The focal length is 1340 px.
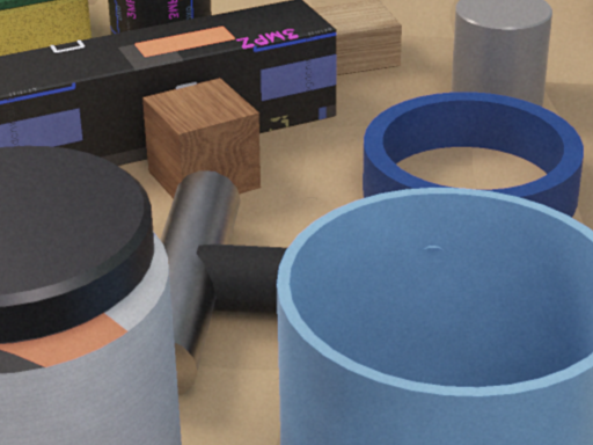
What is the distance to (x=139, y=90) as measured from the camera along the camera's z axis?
1.918 ft

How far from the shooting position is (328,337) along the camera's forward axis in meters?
0.378

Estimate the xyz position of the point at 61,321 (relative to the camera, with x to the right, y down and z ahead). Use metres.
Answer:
(-0.058, 0.025, 0.333)

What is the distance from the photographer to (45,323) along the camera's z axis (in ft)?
1.088

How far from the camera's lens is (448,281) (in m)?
0.385

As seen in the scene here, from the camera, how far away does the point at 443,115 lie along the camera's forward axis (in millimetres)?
601

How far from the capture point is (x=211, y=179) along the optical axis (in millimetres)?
539

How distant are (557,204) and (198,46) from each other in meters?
0.173

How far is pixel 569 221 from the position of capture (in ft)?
1.168

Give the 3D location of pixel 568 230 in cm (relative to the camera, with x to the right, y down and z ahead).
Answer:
(7.2, 0.2, 35.6)

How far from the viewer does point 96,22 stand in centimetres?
73.0

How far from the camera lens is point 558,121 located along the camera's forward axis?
58.1 centimetres

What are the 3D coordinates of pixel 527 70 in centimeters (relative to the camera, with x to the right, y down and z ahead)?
(10.6, -7.0, 61.9)
